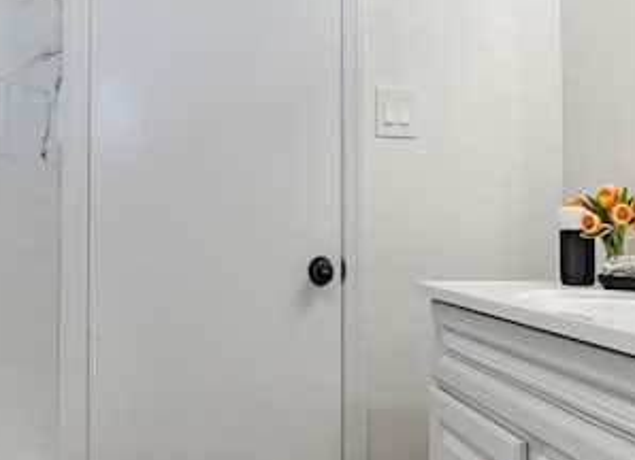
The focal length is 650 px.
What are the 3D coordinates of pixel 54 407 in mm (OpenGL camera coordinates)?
(-628, -423, -1488)

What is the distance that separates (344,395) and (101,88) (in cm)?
98

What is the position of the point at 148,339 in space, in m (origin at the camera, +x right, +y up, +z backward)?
(-0.42, -0.27, -1.55)

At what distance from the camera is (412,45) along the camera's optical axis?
1.74m

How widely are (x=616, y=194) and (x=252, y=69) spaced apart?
896 millimetres

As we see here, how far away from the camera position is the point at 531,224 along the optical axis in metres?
1.82

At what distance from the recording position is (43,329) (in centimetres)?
149

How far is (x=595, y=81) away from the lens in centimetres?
172

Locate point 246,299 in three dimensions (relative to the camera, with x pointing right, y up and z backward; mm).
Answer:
(-184, -175, -1616)

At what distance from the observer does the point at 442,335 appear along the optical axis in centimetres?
138

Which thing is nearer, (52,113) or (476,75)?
(52,113)

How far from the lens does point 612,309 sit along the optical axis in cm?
109

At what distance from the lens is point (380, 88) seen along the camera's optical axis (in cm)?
171

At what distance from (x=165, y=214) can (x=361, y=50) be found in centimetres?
66

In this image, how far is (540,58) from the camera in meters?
1.84

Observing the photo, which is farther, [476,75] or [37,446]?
[476,75]

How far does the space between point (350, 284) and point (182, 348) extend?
455 millimetres

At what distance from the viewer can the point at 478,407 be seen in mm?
1225

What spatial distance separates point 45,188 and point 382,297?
2.90ft

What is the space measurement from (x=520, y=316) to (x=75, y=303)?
3.33 feet
